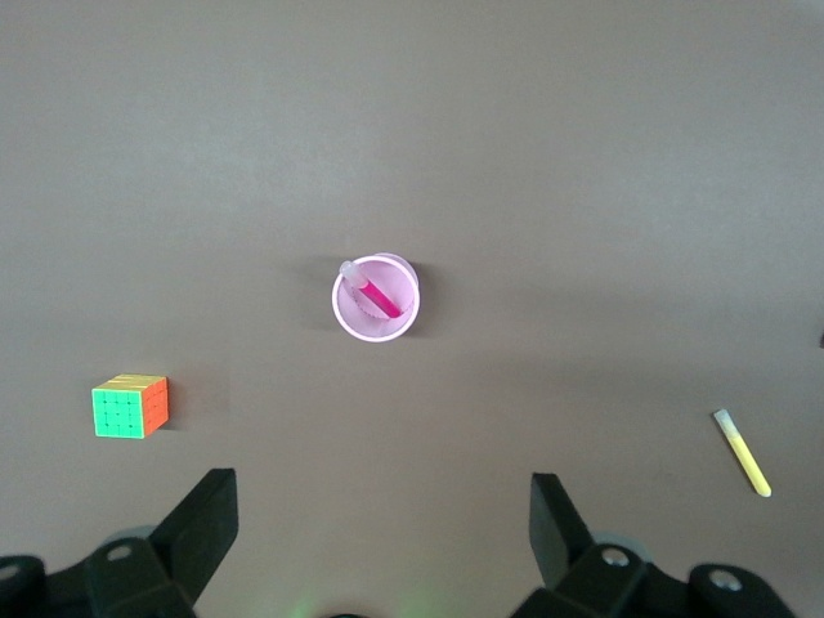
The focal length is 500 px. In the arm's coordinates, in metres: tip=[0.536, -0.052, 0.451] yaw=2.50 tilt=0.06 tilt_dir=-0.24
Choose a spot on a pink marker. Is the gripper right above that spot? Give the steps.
Pink marker: pixel (353, 273)
Where the gripper would land: (427, 323)
Error right in the picture: about -0.069 m
Error up in the picture: about 0.067 m
Picture right, in the arm's axes = (cos(yaw), sin(yaw)) = (cos(2.50), sin(2.50)) = (-0.801, 0.598)
Picture up, in the arm's axes = (-sin(yaw), cos(yaw)) = (-0.598, -0.801)
Move = error right * picture right + error up * picture up = -0.069 * (-0.801, 0.598) + 0.067 * (-0.598, -0.801) = (0.015, -0.095) m
Goal = tip + move = (0.536, -0.052) + (0.015, -0.095) = (0.551, -0.147) m
Length of the move = sqrt(0.015^2 + (-0.095)^2) = 0.096 m
Lined up (within 0.02 m)? 0.096 >= 0.02, so no
